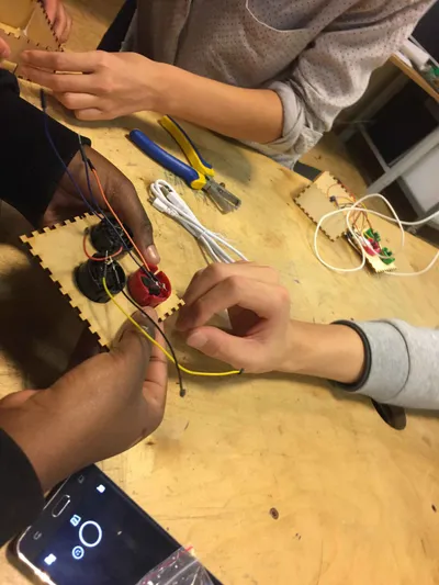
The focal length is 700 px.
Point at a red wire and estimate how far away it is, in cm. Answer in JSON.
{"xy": [117, 218], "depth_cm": 60.3}
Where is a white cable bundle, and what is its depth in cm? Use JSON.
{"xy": [191, 222], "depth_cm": 69.7}
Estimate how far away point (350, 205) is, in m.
0.863
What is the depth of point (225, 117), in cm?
79.2
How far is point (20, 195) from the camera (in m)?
0.588
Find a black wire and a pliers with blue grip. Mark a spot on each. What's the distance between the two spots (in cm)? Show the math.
Black wire: at (88, 181), depth ≈ 60.0 cm
Pliers with blue grip: at (181, 168), depth ≈ 73.0 cm
Difference across the image ≈ 8.0 cm
Depth difference = 73.0 - 60.0 = 13.0 cm
Total distance = √(difference across the image² + depth difference²) = √(8.0² + 13.0²) = 15.3 cm
